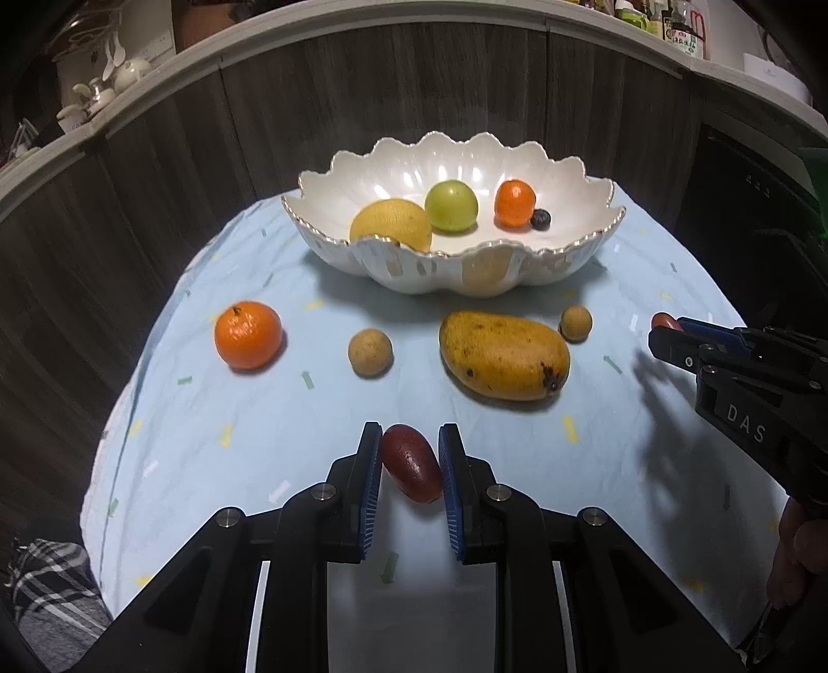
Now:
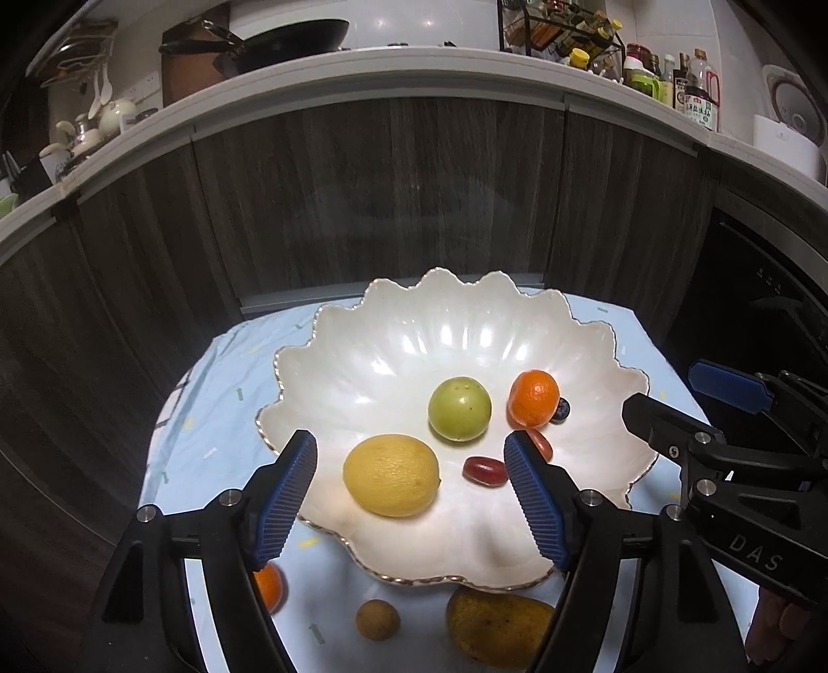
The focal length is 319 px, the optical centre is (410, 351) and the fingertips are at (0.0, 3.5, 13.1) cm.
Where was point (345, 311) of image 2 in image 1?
[356, 157]
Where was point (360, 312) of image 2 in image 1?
[368, 160]
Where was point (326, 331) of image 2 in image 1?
[340, 166]
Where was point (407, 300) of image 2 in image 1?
[408, 153]
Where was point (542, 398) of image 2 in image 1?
[520, 197]
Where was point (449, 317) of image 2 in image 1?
[445, 161]
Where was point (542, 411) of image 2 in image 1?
[520, 207]
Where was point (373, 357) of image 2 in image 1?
[376, 184]
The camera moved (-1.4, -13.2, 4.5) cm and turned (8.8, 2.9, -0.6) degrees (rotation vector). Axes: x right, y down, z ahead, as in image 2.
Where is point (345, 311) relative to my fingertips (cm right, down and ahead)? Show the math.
In image 1: (356, 157)
Lens distortion: too large to triangulate
Estimated depth ≈ 28.4 cm
Right of the camera ≈ -5.9 cm
Down from the camera ≈ -3.7 cm
Offset = (right, down, depth) - fingertips = (-5.9, -3.7, 28.4) - (0.0, 3.5, 13.1) = (-5.9, -7.2, 15.3) cm
Between the fingers? no
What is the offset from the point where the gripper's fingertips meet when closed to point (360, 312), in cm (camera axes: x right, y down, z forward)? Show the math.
In image 1: (368, 160)
Lens distortion: too large to triangulate
Estimated depth ≈ 29.1 cm
Right of the camera = (x - centre x) × depth / focal length = (360 - 410) × 29.1 / 319 = -4.6 cm
Down from the camera = (y - centre y) × depth / focal length = (312 - 351) × 29.1 / 319 = -3.6 cm
Offset = (right, down, depth) - fingertips = (-4.6, -3.6, 29.1) - (0.0, 3.5, 13.1) = (-4.6, -7.1, 16.0) cm
Between the fingers? no
